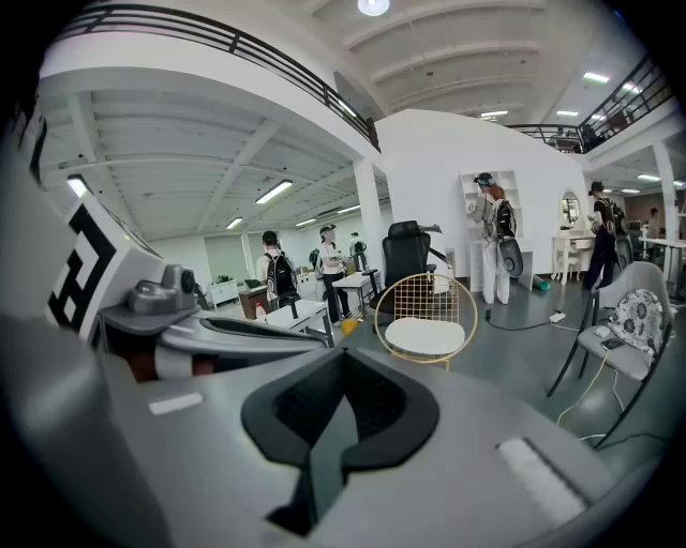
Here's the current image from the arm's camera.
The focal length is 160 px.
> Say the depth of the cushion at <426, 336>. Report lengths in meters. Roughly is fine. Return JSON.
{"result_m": 0.74}
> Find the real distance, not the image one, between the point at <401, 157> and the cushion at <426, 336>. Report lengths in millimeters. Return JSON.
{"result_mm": 3332}
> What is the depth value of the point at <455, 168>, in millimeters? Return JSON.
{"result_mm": 2239}
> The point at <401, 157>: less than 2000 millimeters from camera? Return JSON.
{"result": false}
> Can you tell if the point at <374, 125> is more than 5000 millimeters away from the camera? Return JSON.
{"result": false}
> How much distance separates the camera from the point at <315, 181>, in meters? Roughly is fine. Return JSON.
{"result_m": 3.40}
